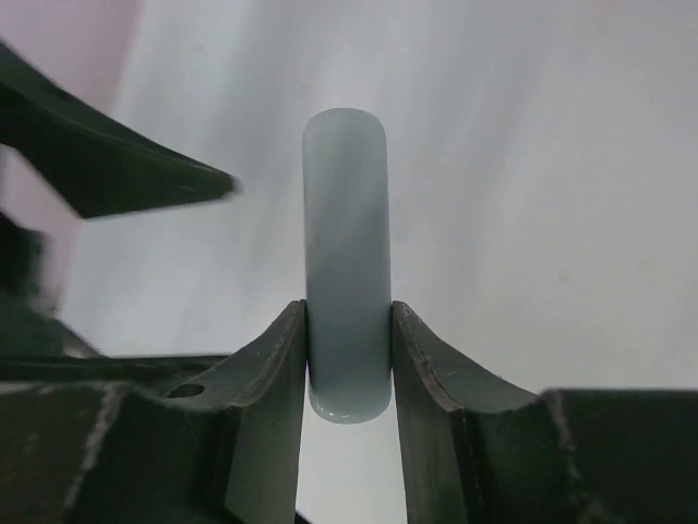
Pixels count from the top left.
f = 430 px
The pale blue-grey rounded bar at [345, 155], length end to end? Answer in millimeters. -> 104 millimeters.
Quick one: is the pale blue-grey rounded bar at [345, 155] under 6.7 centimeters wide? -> Yes.
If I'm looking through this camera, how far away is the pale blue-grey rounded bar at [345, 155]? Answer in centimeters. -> 14.2 centimeters.
